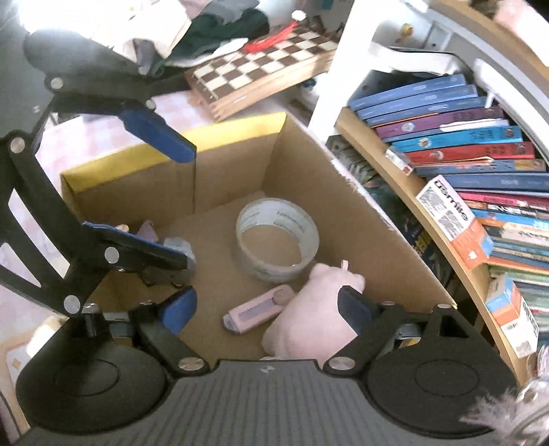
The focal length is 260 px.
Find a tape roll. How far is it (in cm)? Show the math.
Location: (283, 214)
Edges: (277, 198), (277, 283)
Span in pixels = 283 − 198 = 85 px
Real span ≈ 8.7 cm
Distance from the camera = focal length × real span ÷ span in pixels = 260 × 8.7 ÷ 85 = 26.6 cm
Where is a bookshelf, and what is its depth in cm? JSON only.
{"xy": [363, 138], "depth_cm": 39.7}
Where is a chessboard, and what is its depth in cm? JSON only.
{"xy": [233, 81], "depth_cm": 36.7}
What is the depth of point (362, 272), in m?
0.221
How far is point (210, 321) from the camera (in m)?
0.224
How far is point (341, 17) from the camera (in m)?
0.526
